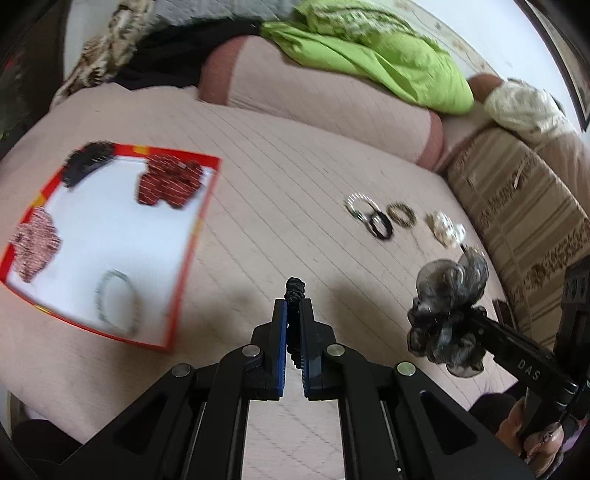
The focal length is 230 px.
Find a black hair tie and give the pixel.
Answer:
(295,290)

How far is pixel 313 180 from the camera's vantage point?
1.244ft

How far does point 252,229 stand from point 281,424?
0.219 meters

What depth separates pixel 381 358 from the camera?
22.1 centimetres

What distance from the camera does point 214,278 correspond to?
221mm

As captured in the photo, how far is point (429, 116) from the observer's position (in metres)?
0.568

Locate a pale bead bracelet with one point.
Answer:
(116,301)

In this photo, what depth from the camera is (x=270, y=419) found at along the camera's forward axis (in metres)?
0.154

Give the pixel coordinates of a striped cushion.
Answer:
(524, 214)

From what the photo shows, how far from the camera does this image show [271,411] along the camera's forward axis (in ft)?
0.523

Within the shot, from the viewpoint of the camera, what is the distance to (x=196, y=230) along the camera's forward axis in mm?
248

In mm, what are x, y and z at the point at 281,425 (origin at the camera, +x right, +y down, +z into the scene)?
(-11, 157, 153)

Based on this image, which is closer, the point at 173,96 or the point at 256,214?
the point at 256,214

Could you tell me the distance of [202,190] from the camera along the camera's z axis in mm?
284

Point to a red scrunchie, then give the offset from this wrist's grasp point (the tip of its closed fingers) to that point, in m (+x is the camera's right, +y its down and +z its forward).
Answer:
(170, 183), offset (-0.146, -0.110, 0.103)

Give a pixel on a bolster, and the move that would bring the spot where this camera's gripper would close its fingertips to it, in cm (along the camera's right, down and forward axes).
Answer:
(313,96), offset (5.5, -43.7, 38.1)

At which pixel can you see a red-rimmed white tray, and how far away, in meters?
[195,229], 0.248 meters

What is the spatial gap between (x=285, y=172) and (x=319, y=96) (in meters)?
0.323

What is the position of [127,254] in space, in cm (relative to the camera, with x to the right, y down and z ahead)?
(-17.6, 0.9, 19.3)

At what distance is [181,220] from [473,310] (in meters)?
0.311

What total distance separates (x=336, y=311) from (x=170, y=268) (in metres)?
0.184

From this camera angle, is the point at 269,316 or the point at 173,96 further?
the point at 173,96

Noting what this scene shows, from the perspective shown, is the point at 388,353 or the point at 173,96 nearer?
the point at 388,353
